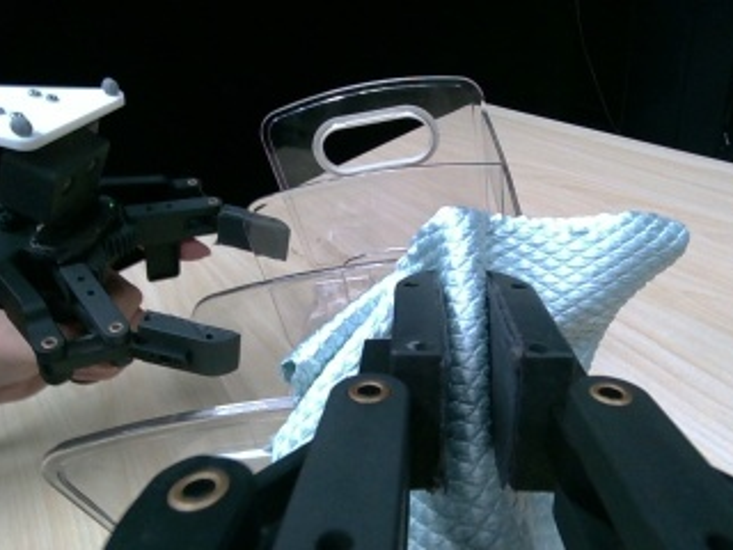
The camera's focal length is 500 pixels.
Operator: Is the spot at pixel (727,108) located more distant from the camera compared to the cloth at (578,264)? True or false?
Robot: true
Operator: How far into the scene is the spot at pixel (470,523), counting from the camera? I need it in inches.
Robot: Roughly 3.2 in from the viewpoint.
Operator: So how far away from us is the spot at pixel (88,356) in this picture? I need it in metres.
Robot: I'd say 0.201 m.
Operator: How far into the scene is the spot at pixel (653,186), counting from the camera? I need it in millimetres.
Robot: 417 mm, roughly.
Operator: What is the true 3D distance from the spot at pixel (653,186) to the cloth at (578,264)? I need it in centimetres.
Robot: roughly 37.6 cm
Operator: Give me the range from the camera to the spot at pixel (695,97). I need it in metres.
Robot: 1.352 m.
